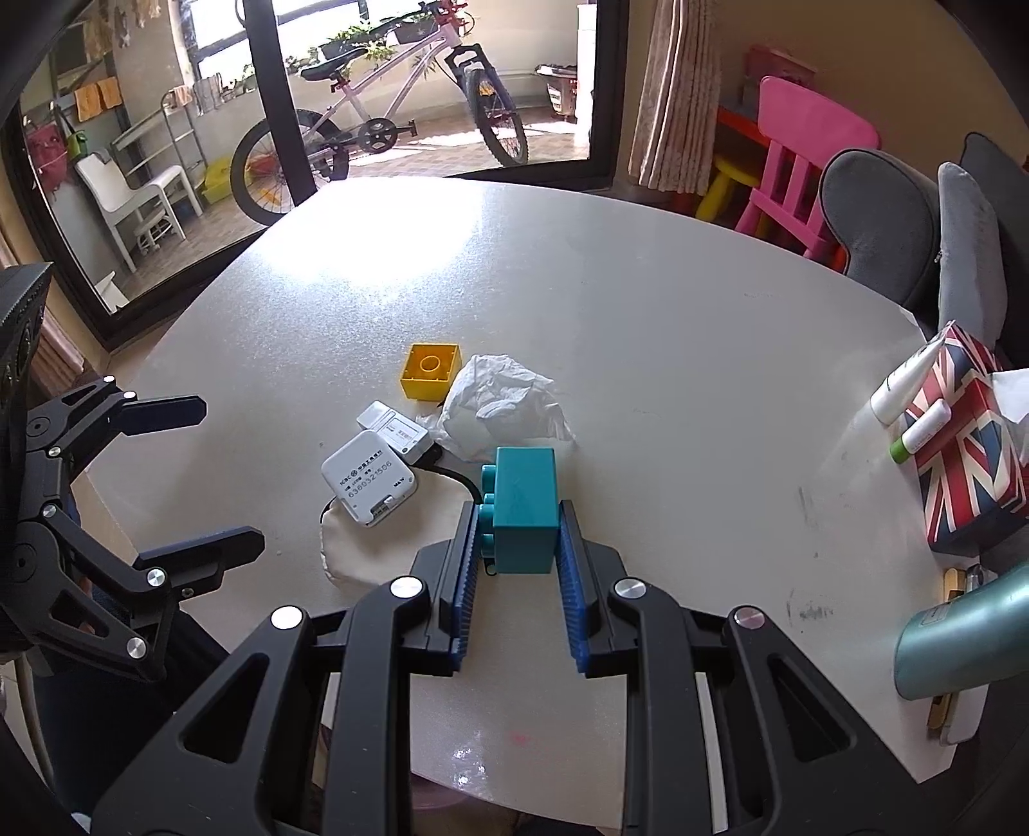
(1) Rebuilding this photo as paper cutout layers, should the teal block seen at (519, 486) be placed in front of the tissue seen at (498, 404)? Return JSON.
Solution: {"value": "yes"}
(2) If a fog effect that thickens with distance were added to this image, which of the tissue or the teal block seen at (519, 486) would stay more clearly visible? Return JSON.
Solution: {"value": "the teal block"}
